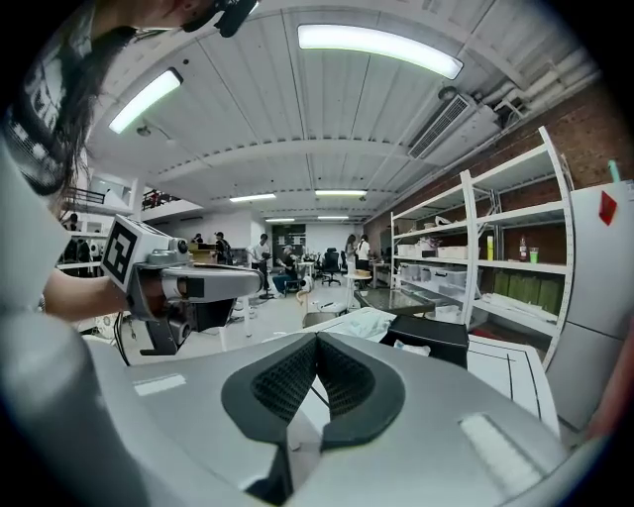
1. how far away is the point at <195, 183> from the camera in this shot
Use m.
About 2.944 m from the camera.
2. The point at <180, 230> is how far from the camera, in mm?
Somewhere near 4639 mm.
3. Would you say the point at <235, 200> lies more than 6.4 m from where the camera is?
no
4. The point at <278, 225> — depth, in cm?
Close to 543.8 cm.
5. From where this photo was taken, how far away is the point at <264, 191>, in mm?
Estimated at 4042 mm.
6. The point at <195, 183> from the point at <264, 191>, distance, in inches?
Straight line: 74.6 in.
